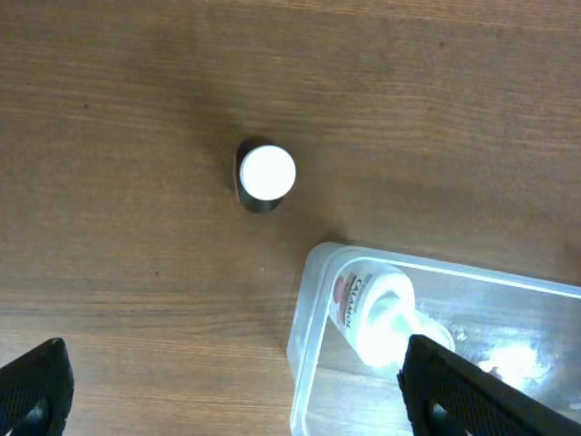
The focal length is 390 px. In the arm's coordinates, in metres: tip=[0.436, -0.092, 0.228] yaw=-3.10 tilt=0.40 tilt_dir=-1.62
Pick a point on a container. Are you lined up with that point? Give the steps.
Container: pixel (536, 328)
Spot straight below the gripper: (228, 241)
Gap right in the picture ≈ 0.276 m
Gap up in the picture ≈ -0.079 m
Picture right, in the arm's axes = (cos(yaw), sin(yaw)) = (cos(-3.10), sin(-3.10)) = (-0.999, -0.042)
Picture up, in the arm's axes = (-sin(yaw), cos(yaw)) = (0.042, -0.999)
Move = gap right × picture right + gap up × picture up = 0.276 × (-0.999, -0.042) + (-0.079) × (0.042, -0.999) = (-0.279, 0.067) m
Target = tip + move = (0.436, -0.092) + (-0.279, 0.067) = (0.157, -0.025) m
Distance to move = √((-0.279)² + 0.067²) = 0.287 m
Lined up (within 0.02 m)? 0.287 ≥ 0.02, so no
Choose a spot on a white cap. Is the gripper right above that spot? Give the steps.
White cap: pixel (268, 167)
Spot straight below the gripper: (228, 241)
Gap right in the picture ≈ 0.020 m
Gap up in the picture ≈ 0.054 m
Picture right, in the arm's axes = (cos(yaw), sin(yaw)) = (cos(-3.10), sin(-3.10)) = (-0.999, -0.042)
Picture up, in the arm's axes = (-sin(yaw), cos(yaw)) = (0.042, -0.999)
Move = gap right × picture right + gap up × picture up = 0.020 × (-0.999, -0.042) + 0.054 × (0.042, -0.999) = (-0.018, -0.055) m
Target = tip + move = (0.436, -0.092) + (-0.018, -0.055) = (0.418, -0.147) m
Distance to move = √((-0.018)² + (-0.055)²) = 0.058 m
Lined up (within 0.02 m)? 0.058 ≥ 0.02, so no
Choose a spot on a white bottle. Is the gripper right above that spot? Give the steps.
White bottle: pixel (375, 316)
Spot straight below the gripper: (228, 241)
Gap right in the picture ≈ 0.085 m
Gap up in the picture ≈ -0.031 m
Picture right, in the arm's axes = (cos(yaw), sin(yaw)) = (cos(-3.10), sin(-3.10)) = (-0.999, -0.042)
Picture up, in the arm's axes = (-sin(yaw), cos(yaw)) = (0.042, -0.999)
Move = gap right × picture right + gap up × picture up = 0.085 × (-0.999, -0.042) + (-0.031) × (0.042, -0.999) = (-0.086, 0.027) m
Target = tip + move = (0.436, -0.092) + (-0.086, 0.027) = (0.350, -0.065) m
Distance to move = √((-0.086)² + 0.027²) = 0.090 m
Lined up (within 0.02 m)? 0.090 ≥ 0.02, so no
